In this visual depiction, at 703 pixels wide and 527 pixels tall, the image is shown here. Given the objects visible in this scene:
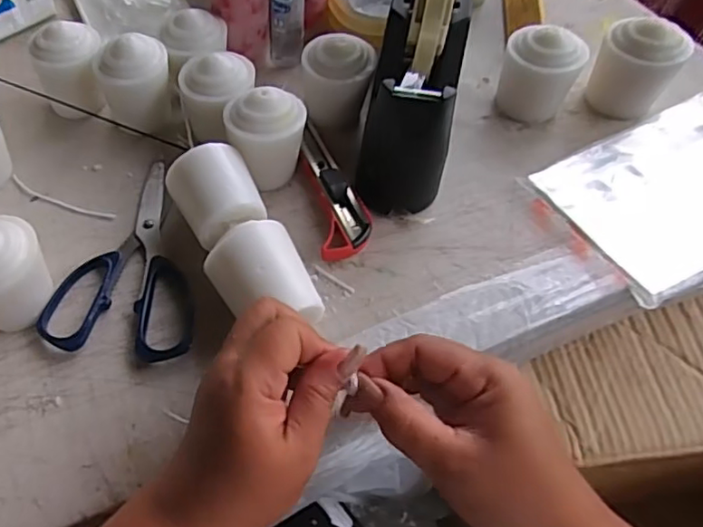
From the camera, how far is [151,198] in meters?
0.42

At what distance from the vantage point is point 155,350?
0.35 m

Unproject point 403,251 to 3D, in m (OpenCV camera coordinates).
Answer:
(0.033, -0.009, 0.419)

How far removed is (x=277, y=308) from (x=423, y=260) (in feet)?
0.49

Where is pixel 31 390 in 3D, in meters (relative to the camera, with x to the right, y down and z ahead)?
(-0.193, 0.078, 0.331)

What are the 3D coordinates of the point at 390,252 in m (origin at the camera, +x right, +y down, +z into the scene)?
(0.024, -0.008, 0.418)

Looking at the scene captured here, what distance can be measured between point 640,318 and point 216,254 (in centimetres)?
35.6

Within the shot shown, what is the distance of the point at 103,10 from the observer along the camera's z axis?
0.52m

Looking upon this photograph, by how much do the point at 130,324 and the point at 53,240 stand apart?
94 mm

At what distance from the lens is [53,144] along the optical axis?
0.45m

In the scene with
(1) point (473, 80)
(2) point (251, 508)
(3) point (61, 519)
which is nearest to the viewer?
(2) point (251, 508)

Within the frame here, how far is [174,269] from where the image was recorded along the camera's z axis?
15.12 inches

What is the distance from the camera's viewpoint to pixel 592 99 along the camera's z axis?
513 mm

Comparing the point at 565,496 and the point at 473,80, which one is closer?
the point at 565,496

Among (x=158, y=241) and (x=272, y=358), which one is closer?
(x=272, y=358)

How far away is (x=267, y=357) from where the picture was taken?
27.0 cm

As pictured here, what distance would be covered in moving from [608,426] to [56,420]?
15.40 inches

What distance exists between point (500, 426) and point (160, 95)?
0.34 metres

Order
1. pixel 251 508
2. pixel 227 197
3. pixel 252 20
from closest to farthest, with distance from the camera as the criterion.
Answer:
pixel 251 508
pixel 227 197
pixel 252 20

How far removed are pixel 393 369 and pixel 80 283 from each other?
0.22 metres

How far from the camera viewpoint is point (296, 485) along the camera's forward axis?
0.882 ft

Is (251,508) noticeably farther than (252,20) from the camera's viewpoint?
No

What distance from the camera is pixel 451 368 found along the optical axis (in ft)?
0.95
